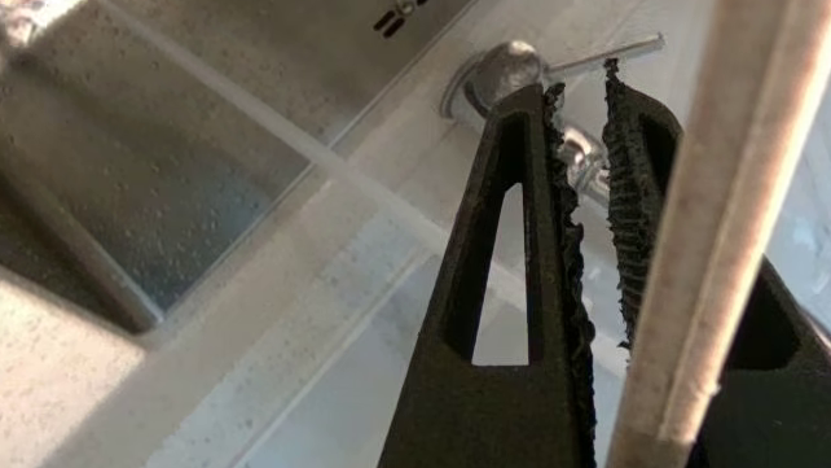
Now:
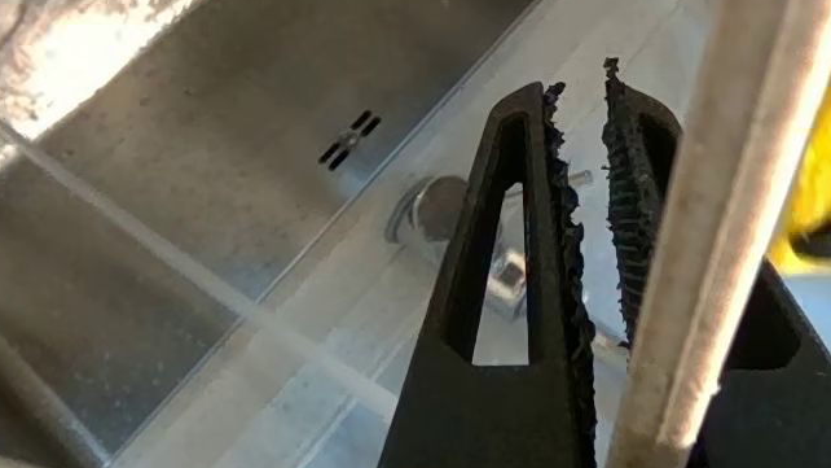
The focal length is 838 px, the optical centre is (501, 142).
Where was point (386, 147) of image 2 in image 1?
[442, 16]
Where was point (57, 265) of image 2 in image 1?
[107, 125]
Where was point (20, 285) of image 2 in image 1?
[69, 144]
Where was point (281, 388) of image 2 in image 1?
[330, 260]
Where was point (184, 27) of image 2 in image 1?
out of view
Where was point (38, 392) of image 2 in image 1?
[90, 248]
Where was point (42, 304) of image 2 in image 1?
[92, 162]
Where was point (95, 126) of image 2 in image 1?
out of view
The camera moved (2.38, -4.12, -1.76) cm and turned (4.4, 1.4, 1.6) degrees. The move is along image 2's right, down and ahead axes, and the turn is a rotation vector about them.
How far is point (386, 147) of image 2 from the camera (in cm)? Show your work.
Same point in image 1: (442, 16)
Lens distortion: small
With the camera's turn undone = (442, 16) rotated by (-4.4, -1.4, -1.6) degrees = (419, 83)
Disparity in y = 83 - 147 = -64 px
Pixels from centre = 83 - 142 = -59 px
Depth = (focal length · move down - pixels from centre · move ahead) / disparity = (838 · (-4.12) - (-59) · (-1.76)) / (-64) = (-3452.56 - 103.84) / (-64) = -3556.4 / (-64) = 55.6 cm
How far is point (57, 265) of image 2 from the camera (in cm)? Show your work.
Same point in image 1: (107, 125)
Lens distortion: small
With the camera's turn undone = (107, 125) rotated by (-4.4, -1.4, -1.6) degrees = (81, 201)
Disparity in y = 201 - 265 = -64 px
Pixels from centre = 201 - 142 = 59 px
Depth = (focal length · move down - pixels from centre · move ahead) / disparity = (838 · (-4.12) - 59 · (-1.76)) / (-64) = (-3452.56 - (-103.84)) / (-64) = -3348.72 / (-64) = 52.3 cm
